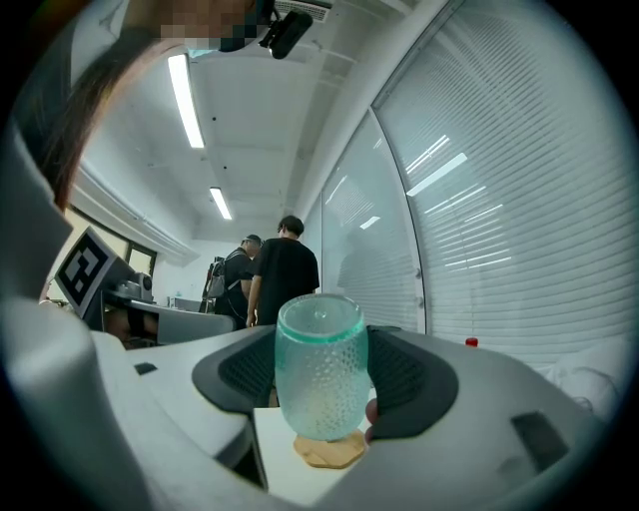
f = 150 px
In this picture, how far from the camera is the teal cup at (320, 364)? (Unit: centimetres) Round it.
It's roughly 7 cm from the lens.
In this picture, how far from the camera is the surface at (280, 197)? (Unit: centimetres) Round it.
357 cm or so.
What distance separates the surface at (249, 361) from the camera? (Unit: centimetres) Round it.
It's 6 cm away.
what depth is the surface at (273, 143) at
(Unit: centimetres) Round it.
Approximately 220 cm.
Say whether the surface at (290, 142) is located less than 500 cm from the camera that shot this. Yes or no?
Yes
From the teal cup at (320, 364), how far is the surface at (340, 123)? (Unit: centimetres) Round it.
approx 195 cm
